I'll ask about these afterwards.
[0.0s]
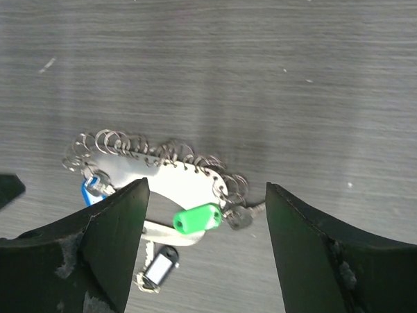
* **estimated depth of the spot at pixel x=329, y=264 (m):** 0.07
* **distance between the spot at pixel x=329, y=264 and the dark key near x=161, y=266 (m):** 0.22
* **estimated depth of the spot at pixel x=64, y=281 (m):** 0.07
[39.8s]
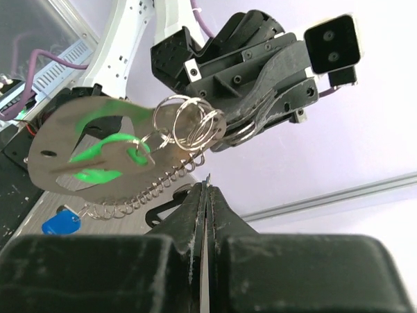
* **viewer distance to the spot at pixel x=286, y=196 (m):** 1.00
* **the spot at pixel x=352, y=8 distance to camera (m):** 0.57
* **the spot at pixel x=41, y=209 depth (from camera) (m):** 0.43
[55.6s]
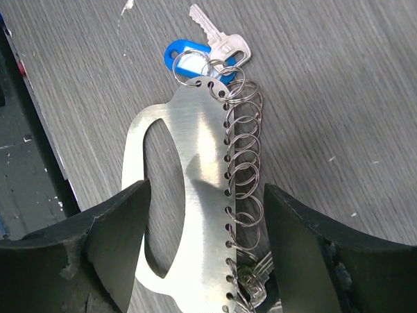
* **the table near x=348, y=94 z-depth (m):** 0.15
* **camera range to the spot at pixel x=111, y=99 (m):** 0.19
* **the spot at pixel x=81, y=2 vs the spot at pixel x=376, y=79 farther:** spot at pixel x=81, y=2
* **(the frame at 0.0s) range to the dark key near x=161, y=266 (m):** 0.26
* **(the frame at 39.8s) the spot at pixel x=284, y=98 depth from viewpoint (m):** 0.21
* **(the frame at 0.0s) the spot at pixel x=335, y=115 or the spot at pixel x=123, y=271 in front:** spot at pixel x=123, y=271
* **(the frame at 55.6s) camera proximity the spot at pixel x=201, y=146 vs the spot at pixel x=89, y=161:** spot at pixel x=201, y=146
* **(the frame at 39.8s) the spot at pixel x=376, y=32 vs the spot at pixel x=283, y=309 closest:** spot at pixel x=283, y=309
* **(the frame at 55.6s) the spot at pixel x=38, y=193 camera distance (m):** 0.21
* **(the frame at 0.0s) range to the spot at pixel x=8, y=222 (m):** 0.31
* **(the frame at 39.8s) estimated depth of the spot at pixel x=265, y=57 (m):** 0.21
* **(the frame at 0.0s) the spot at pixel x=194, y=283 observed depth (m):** 0.26
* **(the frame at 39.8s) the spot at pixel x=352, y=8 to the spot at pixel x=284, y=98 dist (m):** 0.52
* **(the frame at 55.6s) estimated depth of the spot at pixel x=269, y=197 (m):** 0.14
